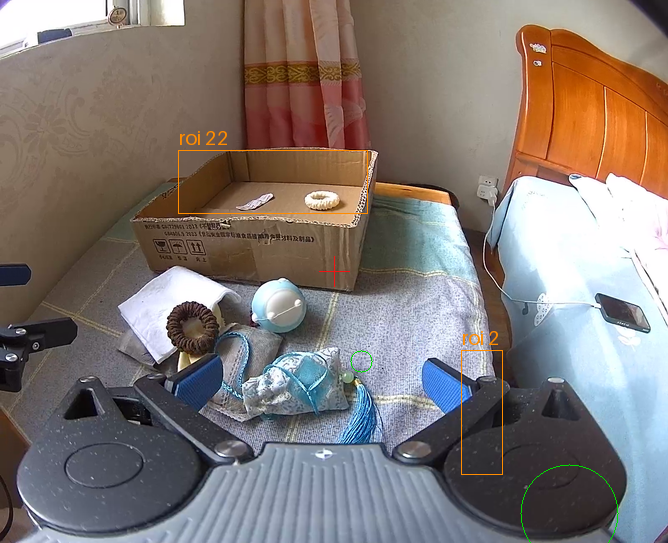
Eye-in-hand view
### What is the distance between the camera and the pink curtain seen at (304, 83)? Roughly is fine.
74 cm

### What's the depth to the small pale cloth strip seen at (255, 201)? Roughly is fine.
43 cm

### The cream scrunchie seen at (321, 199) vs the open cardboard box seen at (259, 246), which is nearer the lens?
the open cardboard box

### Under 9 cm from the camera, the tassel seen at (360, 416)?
no

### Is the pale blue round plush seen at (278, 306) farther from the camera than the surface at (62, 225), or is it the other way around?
the surface at (62, 225)

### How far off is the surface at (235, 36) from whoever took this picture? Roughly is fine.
65 cm

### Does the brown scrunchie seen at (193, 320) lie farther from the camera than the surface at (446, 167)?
no

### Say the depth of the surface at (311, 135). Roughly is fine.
84 cm

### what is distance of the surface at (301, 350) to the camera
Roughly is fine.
26 cm

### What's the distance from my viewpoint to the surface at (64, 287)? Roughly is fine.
33 cm

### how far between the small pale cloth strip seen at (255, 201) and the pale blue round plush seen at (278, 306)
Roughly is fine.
24 cm

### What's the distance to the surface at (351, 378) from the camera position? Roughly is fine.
23 cm

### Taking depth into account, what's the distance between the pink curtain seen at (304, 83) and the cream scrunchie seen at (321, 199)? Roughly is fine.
57 cm

